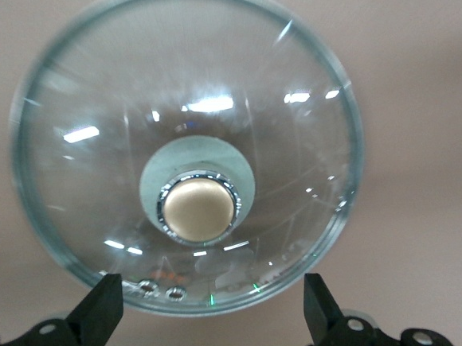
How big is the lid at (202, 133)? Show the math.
True size ~ 24.3 cm
Opposite edges: (67, 269), (307, 29)
Size in the image = sqrt((307 - 67)**2 + (269 - 29)**2) = 339 px
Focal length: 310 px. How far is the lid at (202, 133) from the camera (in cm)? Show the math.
Distance from the camera = focal length * true size / size in the image = 310 * 24.3 / 339 = 22.2 cm
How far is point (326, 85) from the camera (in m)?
0.216
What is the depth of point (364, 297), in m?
0.272
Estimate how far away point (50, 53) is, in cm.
18.9
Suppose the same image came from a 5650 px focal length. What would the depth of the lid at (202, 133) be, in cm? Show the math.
Distance from the camera = focal length * true size / size in the image = 5650 * 24.3 / 339 = 405.0 cm
